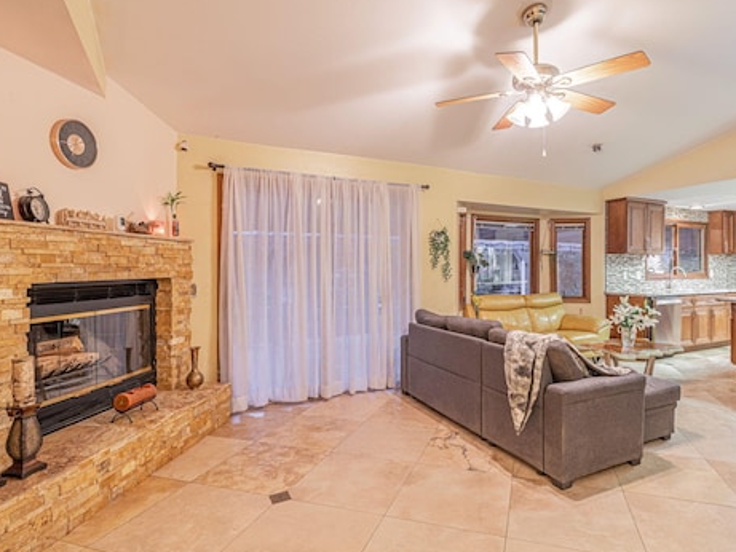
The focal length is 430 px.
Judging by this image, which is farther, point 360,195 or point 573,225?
point 573,225

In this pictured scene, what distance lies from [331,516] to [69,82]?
10.5 ft

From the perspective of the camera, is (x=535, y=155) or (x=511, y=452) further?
(x=535, y=155)

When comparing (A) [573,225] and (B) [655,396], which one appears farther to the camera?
(A) [573,225]

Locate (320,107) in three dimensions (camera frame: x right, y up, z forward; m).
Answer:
(-0.40, 1.49, 3.80)

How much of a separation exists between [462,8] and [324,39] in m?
0.94

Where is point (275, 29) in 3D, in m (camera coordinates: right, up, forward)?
(-0.59, 1.63, 2.85)

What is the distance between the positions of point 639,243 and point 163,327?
622 centimetres

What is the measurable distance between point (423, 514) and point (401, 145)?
11.4 feet

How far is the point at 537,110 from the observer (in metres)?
2.58

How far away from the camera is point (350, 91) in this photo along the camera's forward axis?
3571mm

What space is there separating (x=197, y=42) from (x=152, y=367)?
8.61 ft

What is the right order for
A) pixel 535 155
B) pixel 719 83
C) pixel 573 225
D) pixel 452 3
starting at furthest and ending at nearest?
pixel 573 225
pixel 535 155
pixel 719 83
pixel 452 3

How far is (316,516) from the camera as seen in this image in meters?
2.49

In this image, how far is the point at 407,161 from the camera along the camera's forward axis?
492 centimetres

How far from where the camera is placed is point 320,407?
170 inches

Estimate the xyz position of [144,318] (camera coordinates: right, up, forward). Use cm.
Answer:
(-184, -35, 381)

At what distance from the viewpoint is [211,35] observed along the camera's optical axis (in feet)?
9.49

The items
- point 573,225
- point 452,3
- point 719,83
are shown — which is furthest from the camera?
point 573,225

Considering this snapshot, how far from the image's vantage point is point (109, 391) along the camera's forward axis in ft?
11.2

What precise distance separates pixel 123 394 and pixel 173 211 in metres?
1.69

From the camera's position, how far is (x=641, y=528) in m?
2.16

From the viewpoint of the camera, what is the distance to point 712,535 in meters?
2.06
